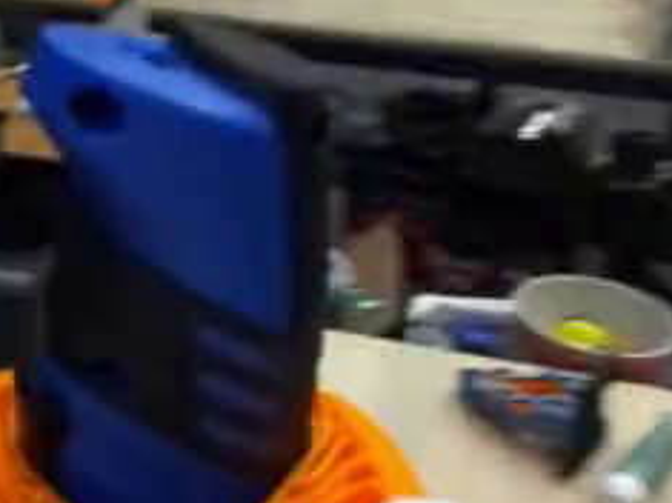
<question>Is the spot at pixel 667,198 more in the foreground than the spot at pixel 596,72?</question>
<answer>Nope.</answer>
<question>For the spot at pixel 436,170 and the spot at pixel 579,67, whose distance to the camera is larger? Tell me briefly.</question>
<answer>My answer is the spot at pixel 436,170.</answer>
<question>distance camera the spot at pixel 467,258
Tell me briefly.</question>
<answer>Maybe 2.65 m.</answer>
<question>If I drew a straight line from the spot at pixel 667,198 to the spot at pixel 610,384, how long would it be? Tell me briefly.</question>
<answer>Around 1.87 m.</answer>
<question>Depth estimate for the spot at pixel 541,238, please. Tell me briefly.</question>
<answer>Depth: 2.74 m.</answer>
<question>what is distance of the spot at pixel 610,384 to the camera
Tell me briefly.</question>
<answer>That's 0.87 m.</answer>
